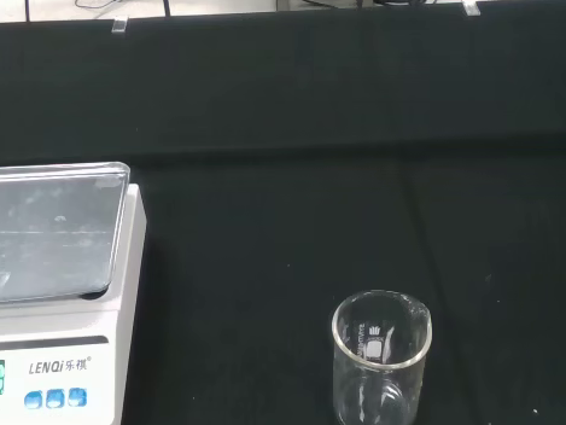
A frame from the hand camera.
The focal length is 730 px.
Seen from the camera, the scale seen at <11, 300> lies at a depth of 21.6 inches.
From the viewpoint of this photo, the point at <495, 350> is 24.1 inches away.
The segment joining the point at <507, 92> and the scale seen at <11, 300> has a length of 24.4 inches.
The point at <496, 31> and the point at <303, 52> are 10.6 inches apart.
